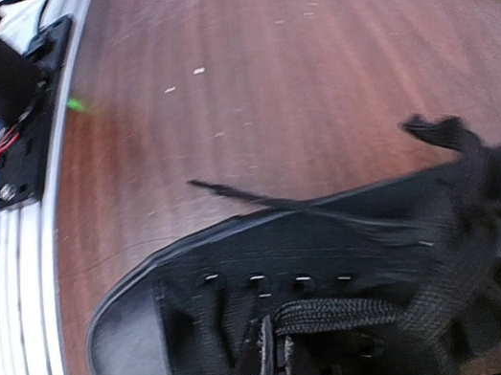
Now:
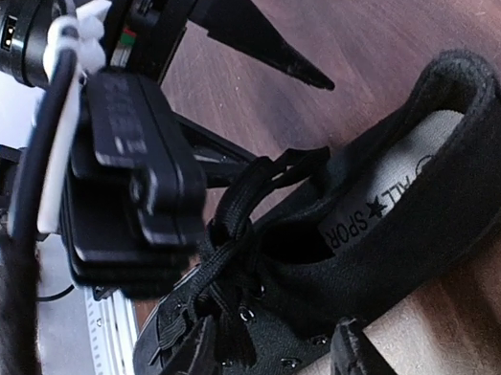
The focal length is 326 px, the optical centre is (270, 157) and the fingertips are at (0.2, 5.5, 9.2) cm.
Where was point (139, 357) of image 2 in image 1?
[110, 338]
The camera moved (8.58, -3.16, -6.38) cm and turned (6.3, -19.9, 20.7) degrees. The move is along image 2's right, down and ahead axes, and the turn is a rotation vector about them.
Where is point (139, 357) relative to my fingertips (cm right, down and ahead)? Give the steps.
Match in image 1: (110, 338)
Lens distortion: too large to triangulate
Depth by eye ≈ 16.8 cm
Right of the camera ≈ -8.3 cm
Down from the camera ≈ 12.7 cm
From the fingertips = (right, down, depth) − fingertips = (-8.3, 12.7, 16.8) − (0.2, 5.5, 9.2) = (-8.5, 7.2, 7.6) cm
Would the fingertips close on that exact spot? no
